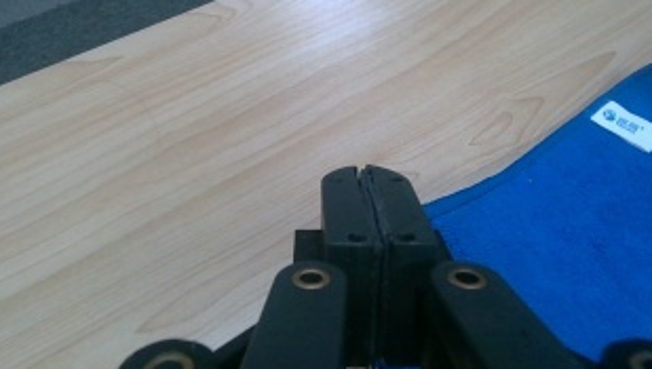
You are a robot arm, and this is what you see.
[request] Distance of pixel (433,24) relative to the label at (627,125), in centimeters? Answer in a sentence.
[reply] Taking depth into account, the label at (627,125) and pixel (433,24) are 13 centimeters apart.
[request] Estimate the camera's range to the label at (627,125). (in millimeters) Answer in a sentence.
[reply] In camera coordinates, the label at (627,125) has a depth of 267 millimeters.
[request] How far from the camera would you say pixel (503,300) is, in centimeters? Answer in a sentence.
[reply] Pixel (503,300) has a depth from the camera of 7 centimeters.
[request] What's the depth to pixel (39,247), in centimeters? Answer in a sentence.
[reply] Pixel (39,247) has a depth from the camera of 22 centimeters.
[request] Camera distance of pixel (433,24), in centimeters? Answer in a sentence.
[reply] The distance from the camera to pixel (433,24) is 31 centimeters.
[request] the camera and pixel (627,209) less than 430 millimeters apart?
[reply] yes
